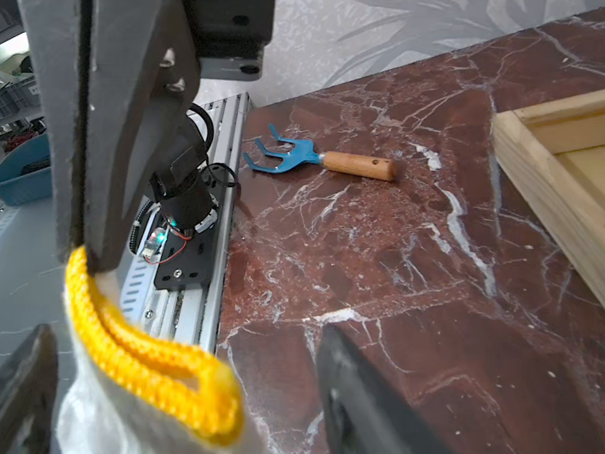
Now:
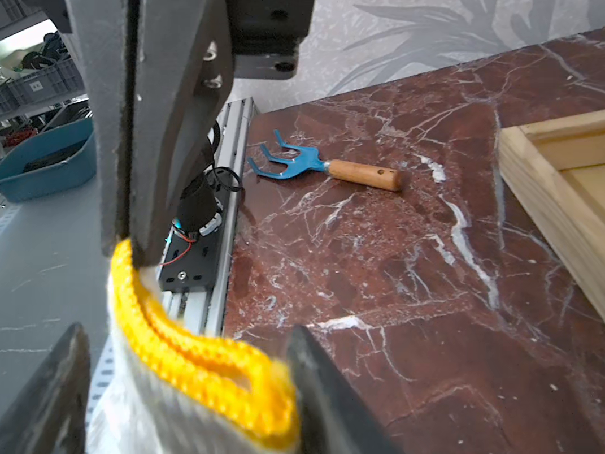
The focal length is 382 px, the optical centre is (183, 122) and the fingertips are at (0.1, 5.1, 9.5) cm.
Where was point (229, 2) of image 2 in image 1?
[188, 8]
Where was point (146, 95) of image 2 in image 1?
[99, 104]
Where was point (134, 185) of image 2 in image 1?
[88, 194]
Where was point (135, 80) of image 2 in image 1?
[88, 89]
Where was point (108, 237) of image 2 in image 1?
[63, 245]
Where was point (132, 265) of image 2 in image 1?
[87, 273]
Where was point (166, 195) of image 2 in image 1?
[123, 202]
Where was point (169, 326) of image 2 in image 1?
[128, 331]
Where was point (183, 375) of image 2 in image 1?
[138, 379]
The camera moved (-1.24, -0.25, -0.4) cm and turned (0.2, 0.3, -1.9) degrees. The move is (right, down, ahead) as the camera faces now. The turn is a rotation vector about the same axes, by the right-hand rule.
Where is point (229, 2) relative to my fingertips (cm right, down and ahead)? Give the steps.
Match in image 1: (188, 8)
Lens distortion: small
Without the rotation = (188, 8) rotated by (-0.2, -0.3, 1.9) degrees = (190, 10)
Shift in x = 190 − 229 = -39 px
Pixels from centre = 190 − 183 = 7 px
Depth = (focal length × move right − pixels from centre × move ahead) ÷ shift = (382 × (-1.24) − 7 × (-0.4)) ÷ (-39) = (-473.68 − (-2.8)) ÷ (-39) = -470.88 ÷ (-39) = 12.1 cm
Right of the camera ≈ 1.5 cm
Down from the camera ≈ -3.5 cm
From the fingertips = (right, down, depth) − fingertips = (1.5, -3.5, 12.1) − (0.1, 5.1, 9.5) = (1.4, -8.6, 2.6) cm
Would closing now pinch that exact spot? no
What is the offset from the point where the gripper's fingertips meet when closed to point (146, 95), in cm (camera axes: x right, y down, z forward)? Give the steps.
Match in image 1: (99, 104)
Lens distortion: small
Without the rotation = (99, 104) rotated by (-0.2, -0.3, 1.9) degrees = (98, 103)
Shift in x = 98 − 146 = -48 px
Pixels from centre = 98 − 183 = -85 px
Depth = (focal length × move right − pixels from centre × move ahead) ÷ shift = (382 × (-1.24) − (-85) × (-0.4)) ÷ (-48) = (-473.68 − 34) ÷ (-48) = -507.68 ÷ (-48) = 10.6 cm
Right of the camera = (x − centre x) × depth ÷ focal length = (146 − 183) × 10.6 ÷ 382 = -1.0 cm
Down from the camera = (y − centre y) × depth ÷ focal length = (95 − 122) × 10.6 ÷ 382 = -0.7 cm
From the fingertips = (right, down, depth) − fingertips = (-1.0, -0.7, 10.6) − (0.1, 5.1, 9.5) = (-1.1, -5.8, 1.1) cm
Would closing now pinch that exact spot? no
